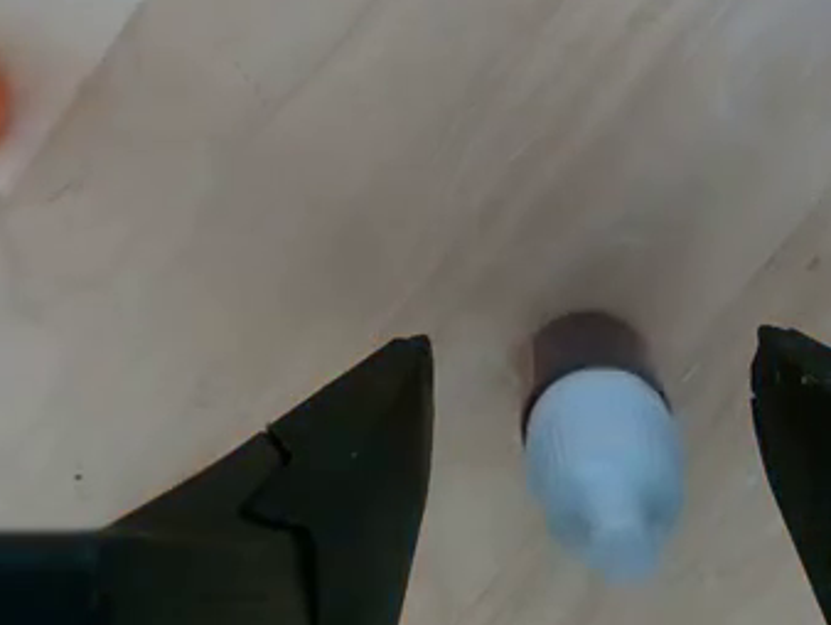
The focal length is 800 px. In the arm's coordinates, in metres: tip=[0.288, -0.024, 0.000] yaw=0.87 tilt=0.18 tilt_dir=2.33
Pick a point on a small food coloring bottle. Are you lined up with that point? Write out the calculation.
Small food coloring bottle: at (598, 439)
Going straight down, the gripper lands at: (586, 352)
Error right in the image: about -0.001 m
Error up in the image: about -0.002 m
Image right, in the arm's axes = (cos(yaw), sin(yaw)) = (cos(0.87), sin(0.87)) = (0.645, 0.764)
Image up, in the arm's axes = (-sin(yaw), cos(yaw)) = (-0.764, 0.645)
Move = error right * image right + error up * image up = -0.001 * (0.645, 0.764) + (-0.002) * (-0.764, 0.645) = (0.001, -0.002) m
Target = tip + move = (0.288, -0.024) + (0.001, -0.002) = (0.289, -0.026) m
Length of the move = sqrt(0.001^2 + (-0.002)^2) = 0.002 m
Lined up (within 0.02 m)? 0.002 < 0.02, so yes
